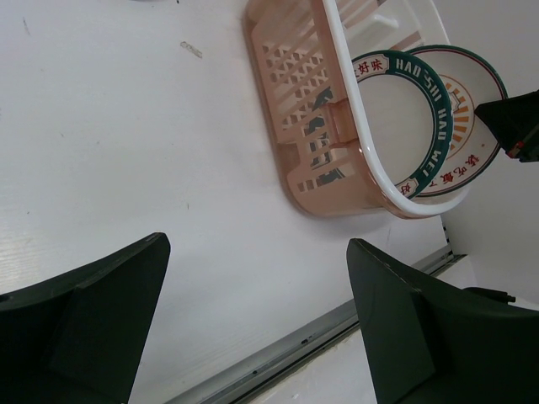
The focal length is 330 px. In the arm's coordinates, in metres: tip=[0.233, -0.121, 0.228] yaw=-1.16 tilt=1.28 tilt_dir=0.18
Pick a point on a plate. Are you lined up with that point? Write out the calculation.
Plate: at (472, 82)
Where the gripper would land, going straight down: (122, 277)
Error right in the image ≈ 0.320 m
Error up in the image ≈ 0.246 m
Image right, in the arm's axes = (cos(yaw), sin(yaw)) = (cos(-1.16), sin(-1.16)) = (0.399, -0.917)
Image up, in the arm's axes = (-sin(yaw), cos(yaw)) = (0.917, 0.399)
Move = error right * image right + error up * image up = 0.320 * (0.399, -0.917) + 0.246 * (0.917, 0.399) = (0.353, -0.195) m
Goal = tip + move = (0.233, -0.121) + (0.353, -0.195) = (0.586, -0.316) m
Distance to move = sqrt(0.353^2 + (-0.195)^2) = 0.403 m
Lined up (within 0.02 m)? 0.403 >= 0.02, so no
